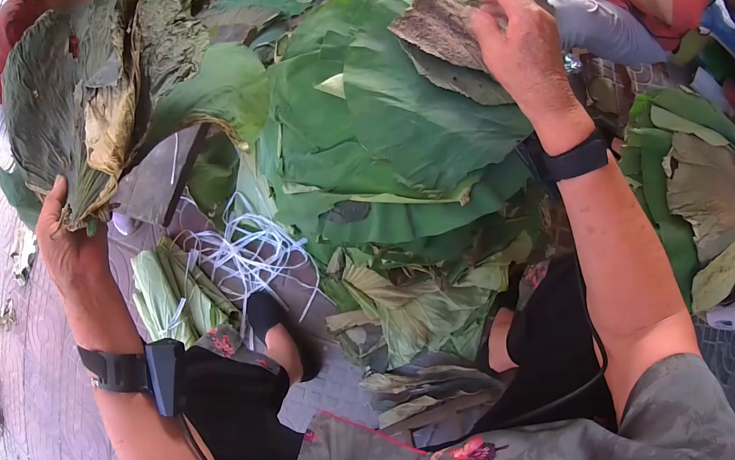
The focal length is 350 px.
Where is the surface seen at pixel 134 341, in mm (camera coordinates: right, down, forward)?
(-210, 103, 252)

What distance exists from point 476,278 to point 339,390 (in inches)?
16.44

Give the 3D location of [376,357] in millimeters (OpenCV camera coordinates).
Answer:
(22, 292, 757)

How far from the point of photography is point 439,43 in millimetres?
463

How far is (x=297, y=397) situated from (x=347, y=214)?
1.778 ft

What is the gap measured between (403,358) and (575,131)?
64.4 centimetres

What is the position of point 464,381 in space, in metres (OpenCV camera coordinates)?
(0.226, 0.350, 0.730)

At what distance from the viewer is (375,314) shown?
2.510ft

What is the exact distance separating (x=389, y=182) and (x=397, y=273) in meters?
0.331

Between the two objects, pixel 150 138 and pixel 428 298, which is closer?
pixel 150 138

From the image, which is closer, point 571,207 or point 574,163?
point 574,163

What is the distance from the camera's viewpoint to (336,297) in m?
0.802

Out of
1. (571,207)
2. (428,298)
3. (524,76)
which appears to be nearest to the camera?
(524,76)

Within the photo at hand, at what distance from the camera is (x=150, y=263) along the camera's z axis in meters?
0.727

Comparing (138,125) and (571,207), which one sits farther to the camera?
(571,207)

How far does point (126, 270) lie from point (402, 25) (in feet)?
3.231

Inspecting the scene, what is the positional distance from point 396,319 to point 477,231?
0.268m

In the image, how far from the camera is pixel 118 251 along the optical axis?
0.875 metres

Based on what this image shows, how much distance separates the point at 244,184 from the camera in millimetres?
815

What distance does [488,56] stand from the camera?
254 millimetres

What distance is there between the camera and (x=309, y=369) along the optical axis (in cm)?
78.9

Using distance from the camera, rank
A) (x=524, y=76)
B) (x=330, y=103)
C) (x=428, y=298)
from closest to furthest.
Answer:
(x=524, y=76) < (x=330, y=103) < (x=428, y=298)

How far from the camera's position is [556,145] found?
9.57 inches
